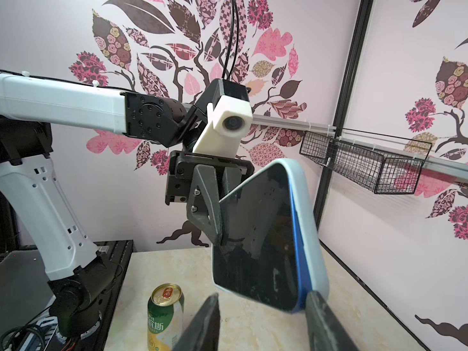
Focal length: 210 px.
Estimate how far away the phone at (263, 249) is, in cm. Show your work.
True size ~ 7.5 cm
Endpoints: (247, 178), (277, 308)
Size in the image = sqrt((277 - 247)**2 + (308 - 178)**2) = 133 px
Distance from the camera = focal length * true size / size in the image = 210 * 7.5 / 133 = 11.8 cm
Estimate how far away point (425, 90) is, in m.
0.592
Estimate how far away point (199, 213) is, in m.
0.244
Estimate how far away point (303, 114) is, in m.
0.830
